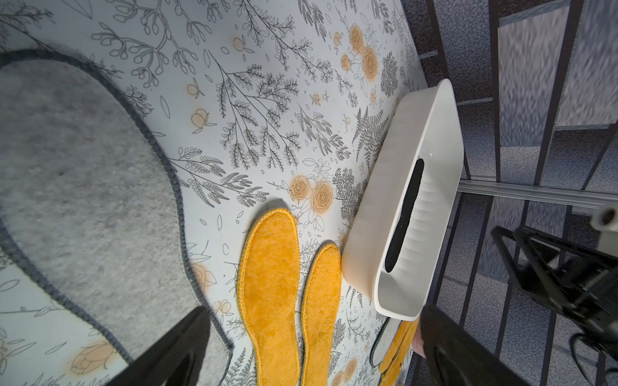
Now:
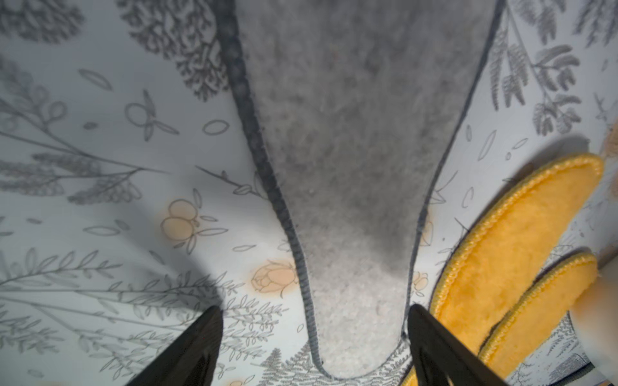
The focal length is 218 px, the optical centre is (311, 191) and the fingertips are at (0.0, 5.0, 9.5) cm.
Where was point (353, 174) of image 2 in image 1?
[124, 273]
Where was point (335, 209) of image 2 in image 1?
[121, 294]
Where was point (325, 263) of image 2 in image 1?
[130, 328]
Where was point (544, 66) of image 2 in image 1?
[228, 183]
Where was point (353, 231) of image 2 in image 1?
[141, 301]
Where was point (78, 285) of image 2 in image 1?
out of view
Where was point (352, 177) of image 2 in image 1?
[124, 274]
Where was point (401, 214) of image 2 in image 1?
[172, 278]
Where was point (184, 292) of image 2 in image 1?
out of view
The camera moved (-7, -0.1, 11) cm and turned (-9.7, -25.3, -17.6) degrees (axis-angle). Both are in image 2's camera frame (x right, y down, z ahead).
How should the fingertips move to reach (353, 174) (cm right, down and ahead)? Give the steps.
Same point in image 1: (124, 273)
Lens distortion: small
Without the rotation = (124, 273) rotated by (9.7, 25.3, 17.6) degrees = (246, 187)
Shift in x = 246 - 353 = -107 px
Pixels from centre = 246 - 311 = -65 px
Depth = (focal length · move right - pixels from centre · move ahead) / shift = (218 · (-7) - (-65) · 11) / (-107) = (-1526 - (-715)) / (-107) = -811 / (-107) = 7.6 cm
Right of the camera = (x - centre x) · depth / focal length = (353 - 311) · 7.6 / 218 = 1.5 cm
Down from the camera = (y - centre y) · depth / focal length = (174 - 191) · 7.6 / 218 = -0.6 cm
Offset = (right, down, depth) - fingertips = (1.5, -0.6, 7.6) - (0.0, 5.0, 9.5) = (1.5, -5.6, -1.9) cm
If I closed now, would that point be between the fingertips? no
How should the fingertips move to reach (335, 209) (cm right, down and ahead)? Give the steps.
Same point in image 1: (121, 294)
Lens distortion: small
Without the rotation = (121, 294) rotated by (9.7, 25.3, 17.6) degrees = (242, 201)
Shift in x = 242 - 335 = -93 px
Pixels from centre = 242 - 311 = -69 px
Depth = (focal length · move right - pixels from centre · move ahead) / shift = (218 · (-7) - (-69) · 11) / (-93) = (-1526 - (-759)) / (-93) = -767 / (-93) = 8.2 cm
Right of the camera = (x - centre x) · depth / focal length = (335 - 311) · 8.2 / 218 = 0.9 cm
Down from the camera = (y - centre y) · depth / focal length = (209 - 191) · 8.2 / 218 = 0.7 cm
Offset = (right, down, depth) - fingertips = (0.9, 0.7, 8.2) - (0.0, 5.0, 9.5) = (0.9, -4.3, -1.3) cm
If I closed now, would that point be between the fingertips? no
